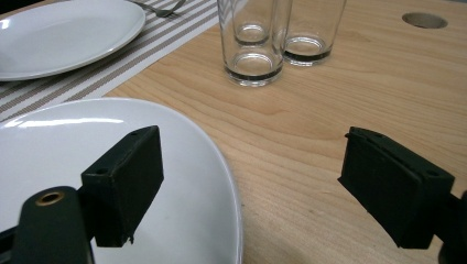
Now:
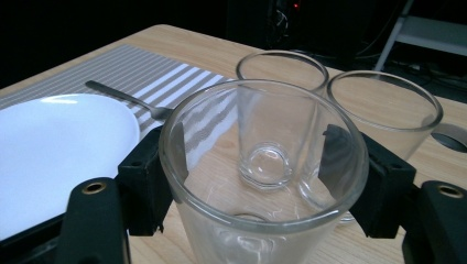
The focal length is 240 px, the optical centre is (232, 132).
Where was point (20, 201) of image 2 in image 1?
[55, 58]
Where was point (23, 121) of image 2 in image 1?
[52, 17]
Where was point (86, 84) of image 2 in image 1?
out of view
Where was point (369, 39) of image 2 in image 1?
out of view
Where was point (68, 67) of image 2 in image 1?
out of view
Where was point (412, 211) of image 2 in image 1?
on the gripper
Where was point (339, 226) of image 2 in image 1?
[306, 67]
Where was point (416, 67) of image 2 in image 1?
hidden
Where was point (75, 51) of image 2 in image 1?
hidden
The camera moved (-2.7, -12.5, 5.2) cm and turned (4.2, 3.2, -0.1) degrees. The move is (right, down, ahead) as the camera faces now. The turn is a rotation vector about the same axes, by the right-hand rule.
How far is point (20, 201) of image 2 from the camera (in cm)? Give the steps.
Match in image 1: (55, 58)
Lens distortion: small
Without the rotation = (55, 58) rotated by (-4.2, -3.2, 0.1) degrees = (37, 74)
Parallax in y = 74 - 201 = -127 px
Pixels from centre = 74 - 132 = -58 px
Depth = (focal length · move down - pixels from centre · move ahead) / parallax = (240 · (-12.5) - (-58) · 5.2) / (-127) = (-3000 - (-301.6)) / (-127) = -2698.4 / (-127) = 21.2 cm
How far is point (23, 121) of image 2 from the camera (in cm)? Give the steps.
Match in image 1: (52, 17)
Lens distortion: small
Without the rotation = (52, 17) rotated by (-4.2, -3.2, 0.1) degrees = (37, 33)
Parallax in y = 33 - 121 = -88 px
Pixels from centre = 33 - 132 = -99 px
Depth = (focal length · move down - pixels from centre · move ahead) / parallax = (240 · (-12.5) - (-99) · 5.2) / (-88) = (-3000 - (-514.8)) / (-88) = -2485.2 / (-88) = 28.2 cm
